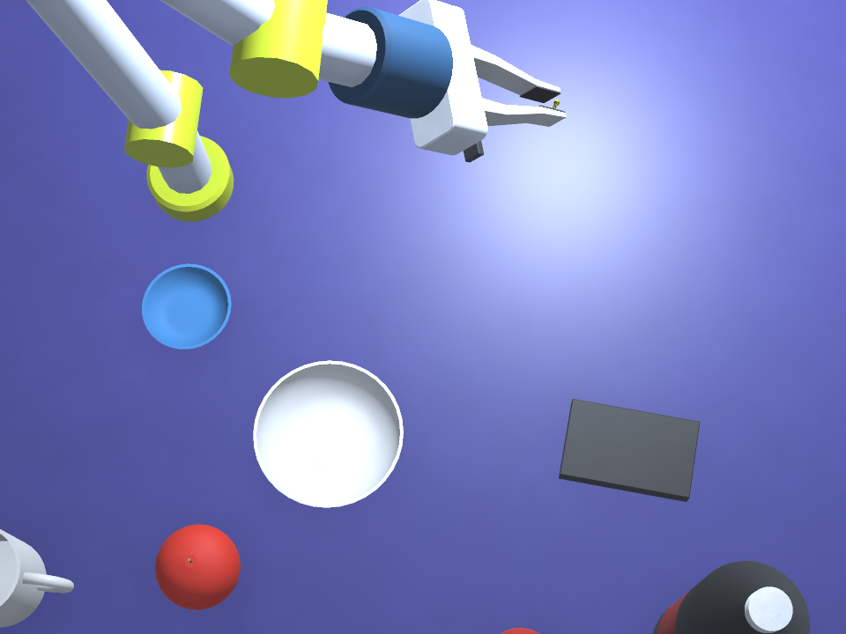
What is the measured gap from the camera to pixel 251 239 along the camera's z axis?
143.2cm

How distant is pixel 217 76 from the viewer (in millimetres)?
1486

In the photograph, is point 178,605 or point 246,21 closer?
point 246,21

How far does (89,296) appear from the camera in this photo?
1.42m

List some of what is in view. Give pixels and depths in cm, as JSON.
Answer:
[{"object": "box", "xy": [629, 450], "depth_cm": 133.9}, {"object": "bottle", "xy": [738, 604], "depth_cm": 103.7}]

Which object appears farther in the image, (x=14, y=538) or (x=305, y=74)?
(x=14, y=538)

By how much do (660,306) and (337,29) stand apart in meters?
0.51

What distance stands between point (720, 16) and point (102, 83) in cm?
64.5

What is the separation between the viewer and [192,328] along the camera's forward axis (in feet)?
4.60

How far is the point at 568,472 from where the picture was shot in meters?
1.33

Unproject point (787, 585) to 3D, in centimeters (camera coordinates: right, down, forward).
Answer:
(26.5, 19.5, 107.3)

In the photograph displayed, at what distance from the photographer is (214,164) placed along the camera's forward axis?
141.9 cm

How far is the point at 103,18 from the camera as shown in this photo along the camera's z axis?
1124 millimetres

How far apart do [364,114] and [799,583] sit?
0.61m

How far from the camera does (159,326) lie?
139.9 cm

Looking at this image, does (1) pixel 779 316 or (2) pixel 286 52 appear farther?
(1) pixel 779 316

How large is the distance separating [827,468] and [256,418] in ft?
1.72

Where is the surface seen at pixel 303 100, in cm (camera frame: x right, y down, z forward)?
(-12.0, -21.7, 147.5)
